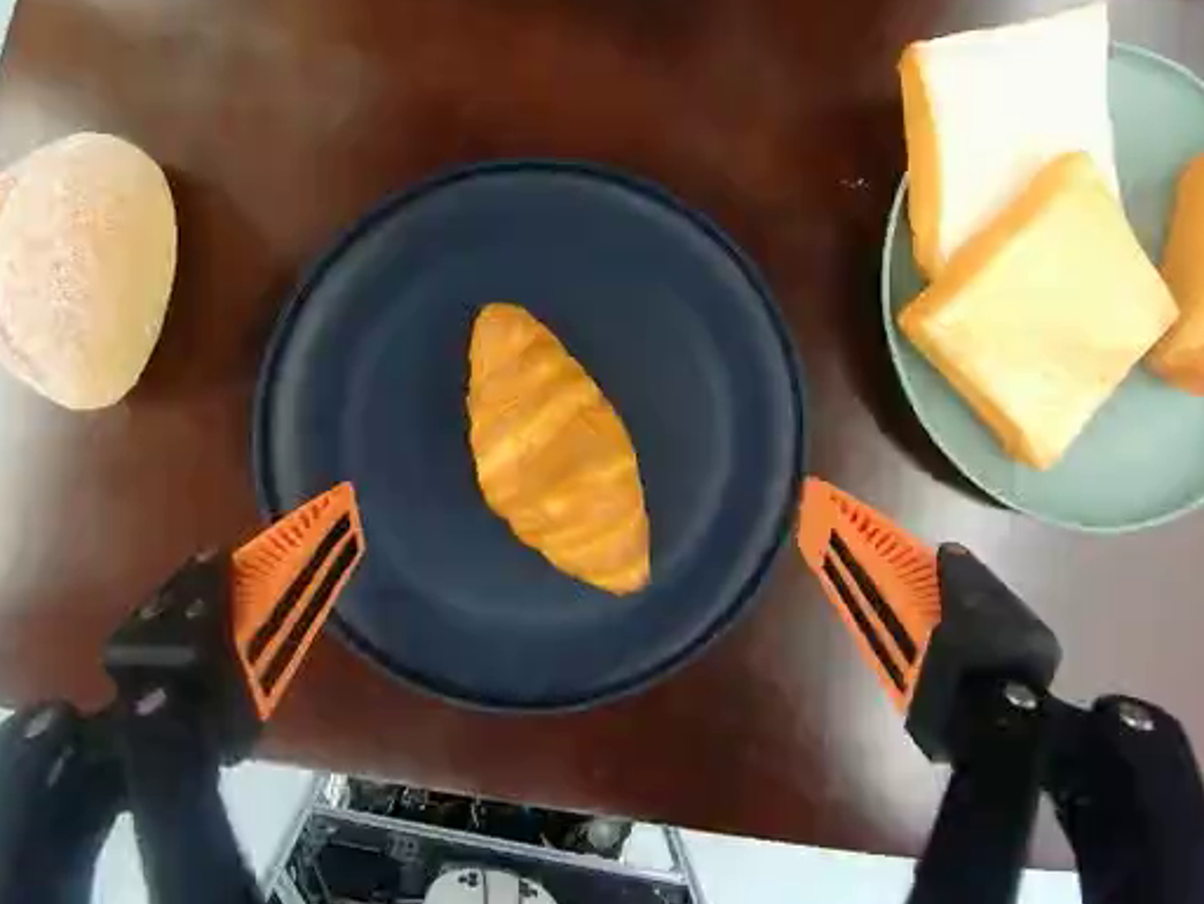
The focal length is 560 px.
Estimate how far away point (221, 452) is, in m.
0.26
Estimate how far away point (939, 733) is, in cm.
11.1
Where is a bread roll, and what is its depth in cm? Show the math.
Position in the image: (69, 268)
Edges: (32, 387), (95, 135)
Size in the image = √((95 - 32)² + (387 - 135)²) = 260 px
Actual size ≈ 10.5 cm
Distance = focal length × actual size / size in the image = 560 × 10.5 / 260 = 22.6 cm
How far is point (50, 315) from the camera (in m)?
0.21
